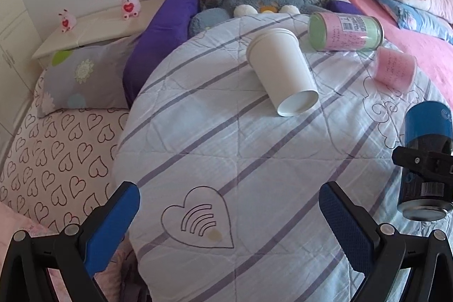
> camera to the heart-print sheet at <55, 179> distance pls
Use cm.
65.9 cm
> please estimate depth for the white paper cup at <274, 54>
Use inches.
9.5 in
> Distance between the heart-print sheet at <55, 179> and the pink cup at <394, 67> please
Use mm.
1088 mm
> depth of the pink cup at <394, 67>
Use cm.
24.9 cm
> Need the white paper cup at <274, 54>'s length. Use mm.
108 mm
